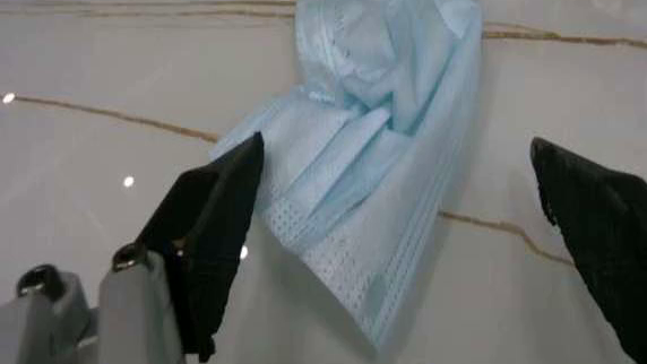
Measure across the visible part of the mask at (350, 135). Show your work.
Physical size ≈ 7.7 cm
Endpoints: (271, 103), (451, 177)
Size in pixels = √((451 - 271)² + (177 - 103)²) = 195 px
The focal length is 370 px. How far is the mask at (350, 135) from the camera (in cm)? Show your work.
Distance = focal length × physical size / size in pixels = 370 × 7.7 / 195 = 14.6 cm
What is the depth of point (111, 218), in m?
0.143
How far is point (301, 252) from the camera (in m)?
0.114
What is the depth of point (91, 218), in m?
0.144
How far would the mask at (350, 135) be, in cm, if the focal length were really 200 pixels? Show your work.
Distance = focal length × physical size / size in pixels = 200 × 7.7 / 195 = 7.9 cm
